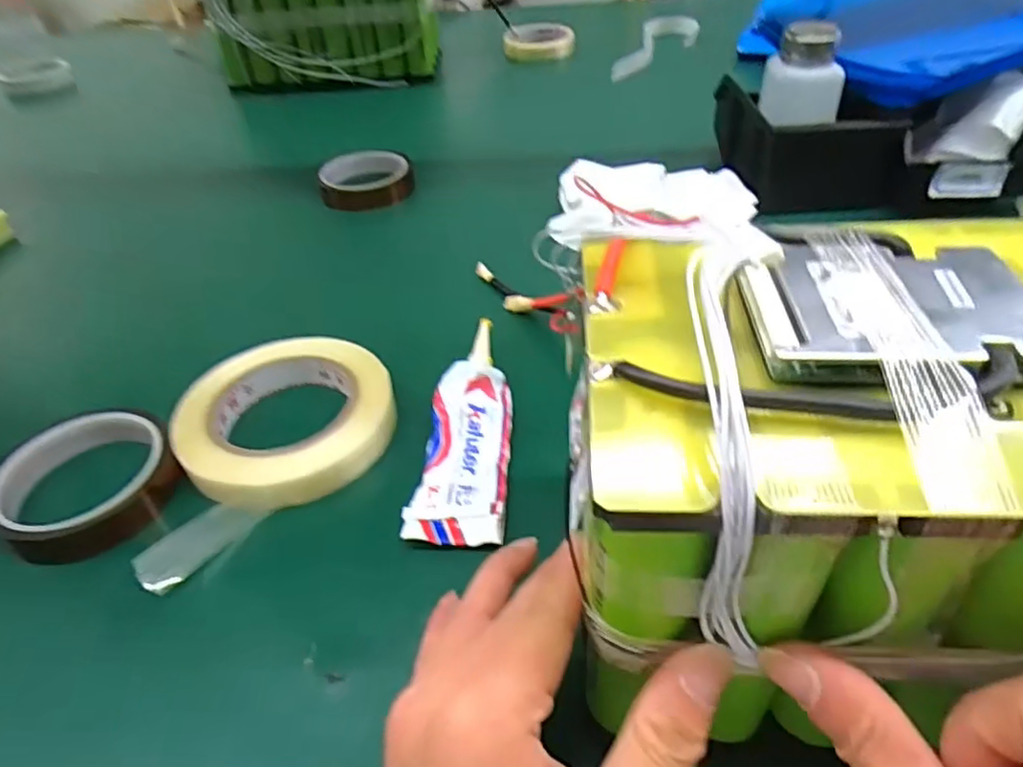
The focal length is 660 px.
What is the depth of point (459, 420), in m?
0.362
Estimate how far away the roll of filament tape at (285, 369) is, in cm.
37.6
